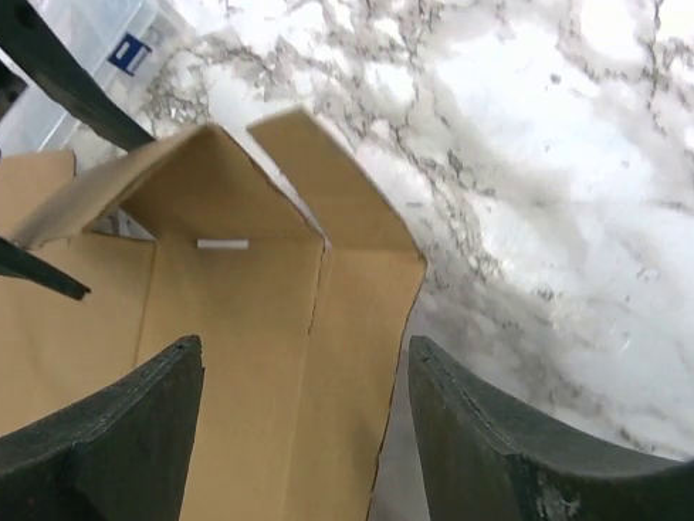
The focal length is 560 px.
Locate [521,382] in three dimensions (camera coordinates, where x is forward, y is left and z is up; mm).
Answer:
(242, -75, -53)

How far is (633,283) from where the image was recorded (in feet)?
0.76

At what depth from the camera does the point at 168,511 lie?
0.369 feet

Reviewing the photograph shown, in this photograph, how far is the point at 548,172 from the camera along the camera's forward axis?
0.853ft

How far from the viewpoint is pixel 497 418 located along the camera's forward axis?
8.8 cm

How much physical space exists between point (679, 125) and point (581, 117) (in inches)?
1.56

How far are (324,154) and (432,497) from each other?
11.9 cm

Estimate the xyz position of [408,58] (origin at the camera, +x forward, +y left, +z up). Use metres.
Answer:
(0.318, -0.034, 0.114)

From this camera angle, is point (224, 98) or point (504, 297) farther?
point (224, 98)

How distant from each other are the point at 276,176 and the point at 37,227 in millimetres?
142

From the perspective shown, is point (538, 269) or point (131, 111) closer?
point (538, 269)

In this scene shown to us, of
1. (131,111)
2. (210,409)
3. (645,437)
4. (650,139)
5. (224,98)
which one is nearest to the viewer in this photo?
(645,437)

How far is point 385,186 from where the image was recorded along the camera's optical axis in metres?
0.30

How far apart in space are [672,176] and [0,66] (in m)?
0.30

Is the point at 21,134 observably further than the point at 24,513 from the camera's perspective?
Yes

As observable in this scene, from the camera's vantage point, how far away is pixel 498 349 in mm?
251

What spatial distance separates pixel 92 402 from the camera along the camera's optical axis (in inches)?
3.73

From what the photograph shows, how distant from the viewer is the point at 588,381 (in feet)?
0.75

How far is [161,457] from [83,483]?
35 millimetres

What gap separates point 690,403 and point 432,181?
151 millimetres

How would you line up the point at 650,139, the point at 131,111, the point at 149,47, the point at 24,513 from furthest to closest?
the point at 131,111, the point at 149,47, the point at 650,139, the point at 24,513

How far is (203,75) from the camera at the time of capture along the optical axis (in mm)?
413

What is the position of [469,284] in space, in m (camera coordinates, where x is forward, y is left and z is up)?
(0.266, -0.058, -0.012)
